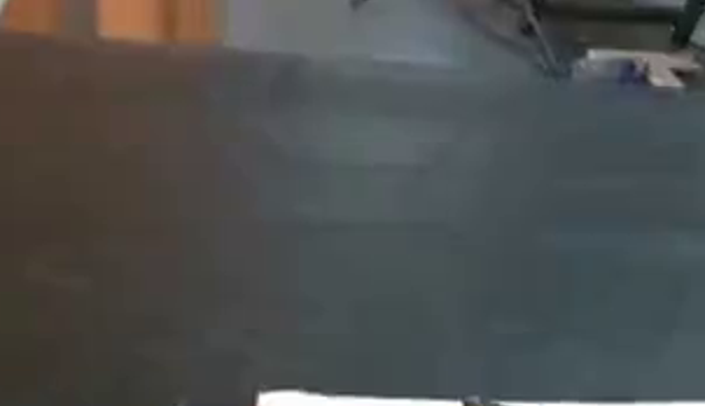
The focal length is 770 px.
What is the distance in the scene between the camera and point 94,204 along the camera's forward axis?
0.295 m

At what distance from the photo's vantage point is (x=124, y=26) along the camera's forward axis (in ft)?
3.151

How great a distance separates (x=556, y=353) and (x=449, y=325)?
3.8 centimetres

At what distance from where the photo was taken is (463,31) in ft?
7.805

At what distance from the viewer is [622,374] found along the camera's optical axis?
0.270 m

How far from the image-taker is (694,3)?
2387 mm

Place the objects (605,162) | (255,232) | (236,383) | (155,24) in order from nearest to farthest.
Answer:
(236,383), (255,232), (605,162), (155,24)

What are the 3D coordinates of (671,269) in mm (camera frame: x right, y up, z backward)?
(127, -27, -317)

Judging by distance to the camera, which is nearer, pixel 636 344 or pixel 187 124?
pixel 636 344

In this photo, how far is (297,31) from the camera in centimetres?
225.4

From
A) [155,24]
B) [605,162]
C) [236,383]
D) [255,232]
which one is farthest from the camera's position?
[155,24]

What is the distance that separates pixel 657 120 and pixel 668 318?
0.473 ft

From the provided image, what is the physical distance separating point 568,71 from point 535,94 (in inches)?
75.40

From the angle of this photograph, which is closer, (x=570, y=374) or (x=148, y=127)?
(x=570, y=374)

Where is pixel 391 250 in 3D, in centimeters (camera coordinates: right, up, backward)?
(1.4, -1.9, -30.1)

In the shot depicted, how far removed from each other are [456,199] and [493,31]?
2.164 meters

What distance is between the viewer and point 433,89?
0.398 meters

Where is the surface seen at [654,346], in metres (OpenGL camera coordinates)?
(0.108, -0.052, -0.283)

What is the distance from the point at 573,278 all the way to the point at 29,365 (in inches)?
7.92

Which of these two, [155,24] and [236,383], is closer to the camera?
[236,383]

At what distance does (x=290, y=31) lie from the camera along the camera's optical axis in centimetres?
225.0

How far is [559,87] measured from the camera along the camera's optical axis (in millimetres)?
419
